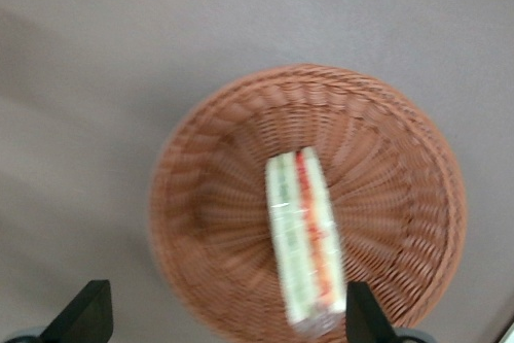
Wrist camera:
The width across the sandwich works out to five centimetres.
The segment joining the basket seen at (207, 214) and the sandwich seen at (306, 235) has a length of thirteen centimetres.
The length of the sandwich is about sixteen centimetres.
